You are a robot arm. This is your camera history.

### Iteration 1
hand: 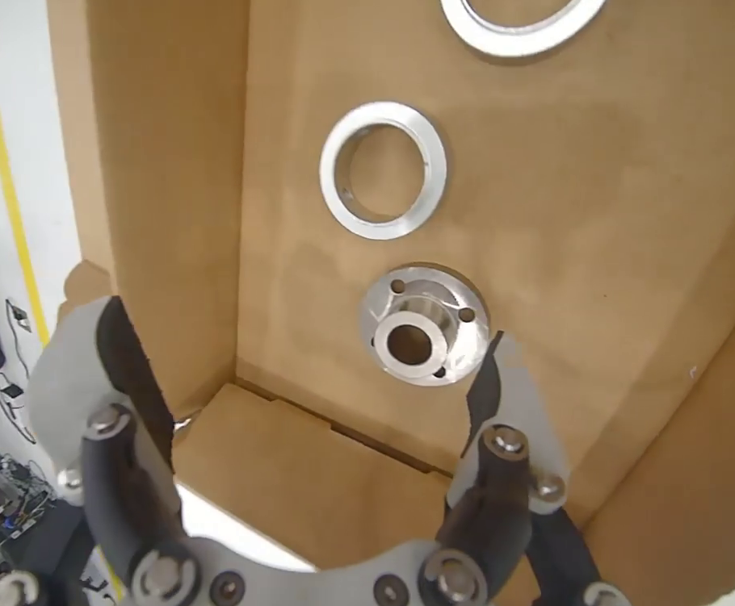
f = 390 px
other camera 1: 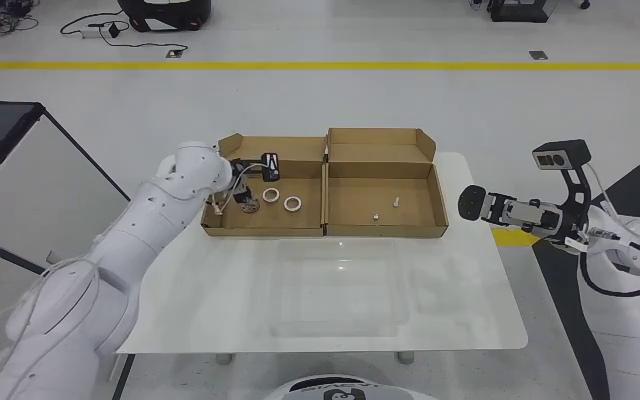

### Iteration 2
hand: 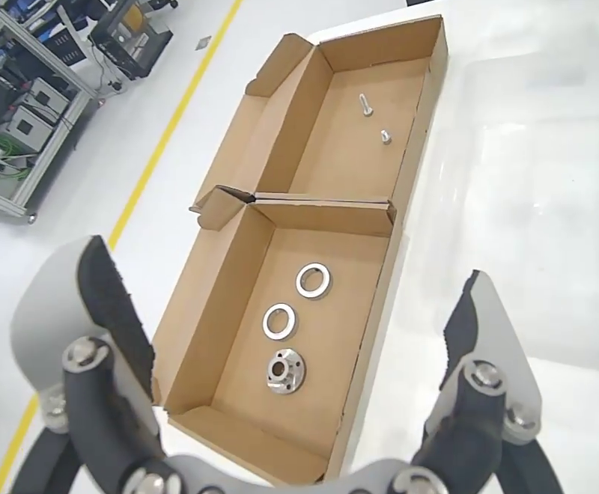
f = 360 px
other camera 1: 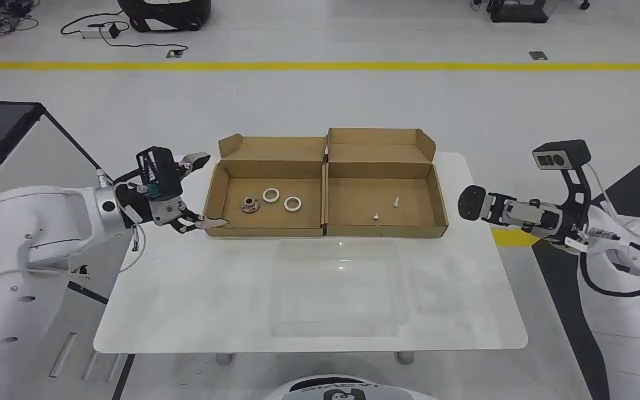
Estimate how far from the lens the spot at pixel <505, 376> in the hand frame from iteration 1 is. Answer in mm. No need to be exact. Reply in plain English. Around 107 mm.
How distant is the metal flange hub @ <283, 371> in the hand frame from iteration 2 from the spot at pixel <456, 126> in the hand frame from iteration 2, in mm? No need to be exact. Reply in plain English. My estimate is 409 mm.
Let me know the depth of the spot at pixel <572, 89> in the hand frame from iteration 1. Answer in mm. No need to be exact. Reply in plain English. That's 130 mm.
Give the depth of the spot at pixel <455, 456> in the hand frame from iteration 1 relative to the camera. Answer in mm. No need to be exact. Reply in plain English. I'd say 196 mm.
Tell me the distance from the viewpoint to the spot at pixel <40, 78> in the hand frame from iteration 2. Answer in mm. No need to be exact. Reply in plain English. Depth: 2594 mm.
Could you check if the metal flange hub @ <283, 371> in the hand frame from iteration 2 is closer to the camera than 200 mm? No.
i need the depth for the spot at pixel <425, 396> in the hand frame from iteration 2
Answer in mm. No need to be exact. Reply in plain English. The camera is 379 mm from the spot at pixel <425, 396> in the hand frame from iteration 2.
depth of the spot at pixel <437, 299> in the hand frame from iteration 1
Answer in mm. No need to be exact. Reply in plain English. 161 mm, roughly.
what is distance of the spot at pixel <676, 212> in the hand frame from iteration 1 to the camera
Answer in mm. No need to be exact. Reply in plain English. The camera is 132 mm from the spot at pixel <676, 212> in the hand frame from iteration 1.
